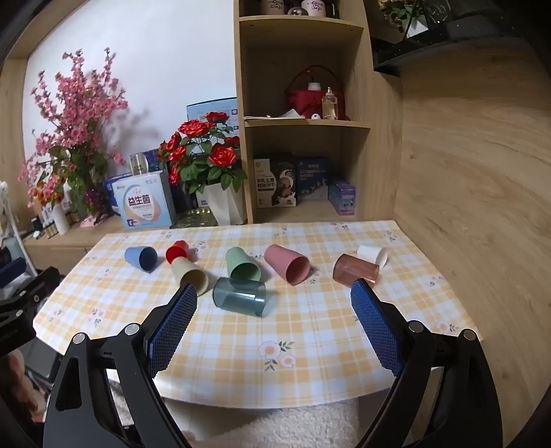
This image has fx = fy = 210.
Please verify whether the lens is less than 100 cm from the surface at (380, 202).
Yes
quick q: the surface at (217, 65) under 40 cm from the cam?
No
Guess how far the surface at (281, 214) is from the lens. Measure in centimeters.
87.8
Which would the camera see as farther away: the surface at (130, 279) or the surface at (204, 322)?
surface at (130, 279)
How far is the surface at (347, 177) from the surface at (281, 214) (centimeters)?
33.5
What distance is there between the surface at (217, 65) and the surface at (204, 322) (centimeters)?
104.5
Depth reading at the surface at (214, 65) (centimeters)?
76.7
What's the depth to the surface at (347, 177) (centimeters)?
86.7
